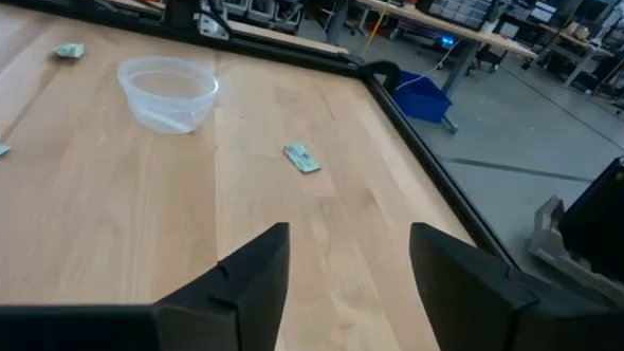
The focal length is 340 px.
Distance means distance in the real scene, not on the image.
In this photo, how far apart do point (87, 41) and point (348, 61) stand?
474 mm

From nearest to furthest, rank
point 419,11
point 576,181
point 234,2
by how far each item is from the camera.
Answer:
point 234,2
point 419,11
point 576,181

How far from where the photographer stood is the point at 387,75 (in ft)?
2.424

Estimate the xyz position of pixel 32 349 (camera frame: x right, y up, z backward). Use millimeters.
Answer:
(-30, -18, -36)

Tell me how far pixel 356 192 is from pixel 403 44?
449.0 centimetres

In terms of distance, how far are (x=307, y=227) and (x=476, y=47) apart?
3.002 metres

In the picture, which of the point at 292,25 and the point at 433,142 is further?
the point at 433,142

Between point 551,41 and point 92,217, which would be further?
point 551,41

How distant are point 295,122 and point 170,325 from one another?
0.478 metres

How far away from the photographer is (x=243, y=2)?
2.074 meters

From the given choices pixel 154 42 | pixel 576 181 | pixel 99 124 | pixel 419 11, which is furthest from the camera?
pixel 576 181

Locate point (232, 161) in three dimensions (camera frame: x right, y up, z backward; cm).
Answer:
(-9.1, 1.6, -39.2)

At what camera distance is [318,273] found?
0.307 meters

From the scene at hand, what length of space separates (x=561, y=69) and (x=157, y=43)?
6.140 meters

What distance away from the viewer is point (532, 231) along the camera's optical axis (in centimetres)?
208.4

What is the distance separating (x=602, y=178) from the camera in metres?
1.765

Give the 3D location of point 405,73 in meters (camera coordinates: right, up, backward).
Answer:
(0.851, 0.927, -3.094)

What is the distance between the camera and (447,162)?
97.08 inches

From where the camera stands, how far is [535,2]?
484.8 cm

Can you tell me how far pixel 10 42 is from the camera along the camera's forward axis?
0.443 m

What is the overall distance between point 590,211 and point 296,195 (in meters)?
2.043

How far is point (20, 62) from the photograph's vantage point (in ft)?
1.365

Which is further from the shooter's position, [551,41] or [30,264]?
[551,41]
